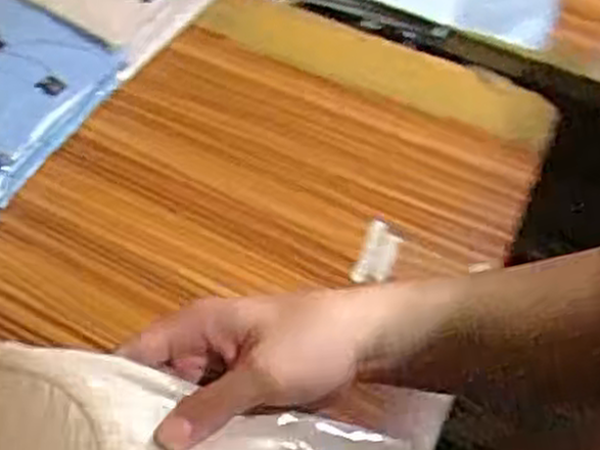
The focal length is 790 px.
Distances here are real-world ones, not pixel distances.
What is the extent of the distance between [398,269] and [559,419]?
7.26 inches

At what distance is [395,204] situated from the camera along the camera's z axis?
2.610 ft

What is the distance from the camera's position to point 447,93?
924 millimetres

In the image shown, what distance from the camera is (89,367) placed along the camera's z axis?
0.403m

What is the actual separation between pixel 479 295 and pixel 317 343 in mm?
94

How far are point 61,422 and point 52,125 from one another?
37.8 centimetres

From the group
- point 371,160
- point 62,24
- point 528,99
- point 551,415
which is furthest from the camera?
point 528,99

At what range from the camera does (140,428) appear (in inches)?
15.82

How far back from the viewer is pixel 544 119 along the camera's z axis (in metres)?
0.933

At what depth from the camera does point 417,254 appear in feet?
2.492

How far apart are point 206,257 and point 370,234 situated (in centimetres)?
15.4

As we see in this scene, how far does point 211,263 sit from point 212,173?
0.107 metres

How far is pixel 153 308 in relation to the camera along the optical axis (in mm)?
662

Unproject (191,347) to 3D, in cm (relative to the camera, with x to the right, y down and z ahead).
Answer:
(-5.9, 6.6, 42.7)

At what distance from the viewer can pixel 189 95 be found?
838 millimetres

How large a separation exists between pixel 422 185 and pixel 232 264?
219 mm

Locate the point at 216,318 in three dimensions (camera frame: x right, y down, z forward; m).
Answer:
(-0.045, 0.050, 0.425)

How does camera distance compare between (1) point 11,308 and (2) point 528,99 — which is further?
(2) point 528,99

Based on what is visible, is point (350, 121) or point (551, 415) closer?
point (551, 415)

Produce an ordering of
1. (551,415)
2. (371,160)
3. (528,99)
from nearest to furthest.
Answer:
(551,415)
(371,160)
(528,99)

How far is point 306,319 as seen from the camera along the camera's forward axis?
429 millimetres

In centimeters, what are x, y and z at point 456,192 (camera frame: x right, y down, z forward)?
(14.4, -3.1, 82.7)
